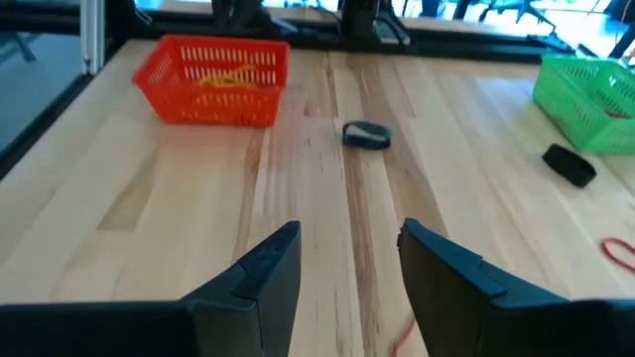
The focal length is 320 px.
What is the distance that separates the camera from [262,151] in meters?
0.345

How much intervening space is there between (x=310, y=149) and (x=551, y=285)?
25.1 cm

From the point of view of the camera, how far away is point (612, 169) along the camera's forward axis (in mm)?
370

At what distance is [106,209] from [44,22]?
1.313ft

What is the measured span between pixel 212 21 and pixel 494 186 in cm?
48.7

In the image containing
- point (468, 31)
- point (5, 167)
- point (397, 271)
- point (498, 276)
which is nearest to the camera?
point (498, 276)

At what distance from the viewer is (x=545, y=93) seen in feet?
1.439

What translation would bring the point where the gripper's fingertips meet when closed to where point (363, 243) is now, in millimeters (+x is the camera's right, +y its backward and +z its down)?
(24, -166, 36)

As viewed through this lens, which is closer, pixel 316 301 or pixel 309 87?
pixel 316 301

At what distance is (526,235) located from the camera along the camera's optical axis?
29.4 centimetres

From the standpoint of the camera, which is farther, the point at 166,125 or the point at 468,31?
the point at 468,31

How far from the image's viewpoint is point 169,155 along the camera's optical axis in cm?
32.9

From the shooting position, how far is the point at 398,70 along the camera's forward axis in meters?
0.495

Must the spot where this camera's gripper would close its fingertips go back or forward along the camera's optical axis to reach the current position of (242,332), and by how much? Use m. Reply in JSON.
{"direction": "back", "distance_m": 0.059}

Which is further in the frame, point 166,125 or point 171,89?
point 166,125

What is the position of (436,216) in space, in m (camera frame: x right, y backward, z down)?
(0.106, -0.302, 0.035)

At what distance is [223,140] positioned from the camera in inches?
13.87

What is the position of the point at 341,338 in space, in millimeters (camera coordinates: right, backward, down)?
(13, -220, 110)

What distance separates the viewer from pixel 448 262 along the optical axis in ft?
0.240

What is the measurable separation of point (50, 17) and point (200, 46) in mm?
289

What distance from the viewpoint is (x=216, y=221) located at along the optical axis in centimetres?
27.8

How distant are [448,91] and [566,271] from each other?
28.2 centimetres

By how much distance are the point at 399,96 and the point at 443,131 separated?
0.279 feet

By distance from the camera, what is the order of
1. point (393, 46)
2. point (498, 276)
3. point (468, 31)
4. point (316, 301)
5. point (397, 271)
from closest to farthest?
point (498, 276) < point (316, 301) < point (397, 271) < point (393, 46) < point (468, 31)

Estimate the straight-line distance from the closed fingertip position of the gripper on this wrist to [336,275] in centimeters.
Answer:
15.5

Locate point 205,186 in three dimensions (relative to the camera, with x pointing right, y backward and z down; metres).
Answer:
(-0.111, -0.304, 0.007)

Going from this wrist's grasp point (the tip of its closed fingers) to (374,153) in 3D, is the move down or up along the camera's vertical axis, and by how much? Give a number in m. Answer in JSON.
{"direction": "up", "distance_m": 0.047}
